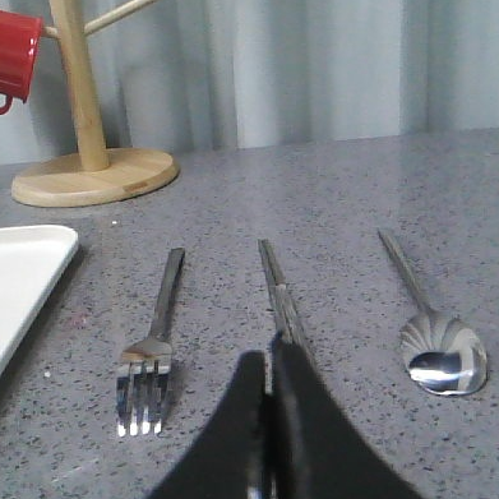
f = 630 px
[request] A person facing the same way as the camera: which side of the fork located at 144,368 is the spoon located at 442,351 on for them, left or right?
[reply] right
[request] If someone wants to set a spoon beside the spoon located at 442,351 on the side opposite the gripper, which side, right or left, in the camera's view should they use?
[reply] right
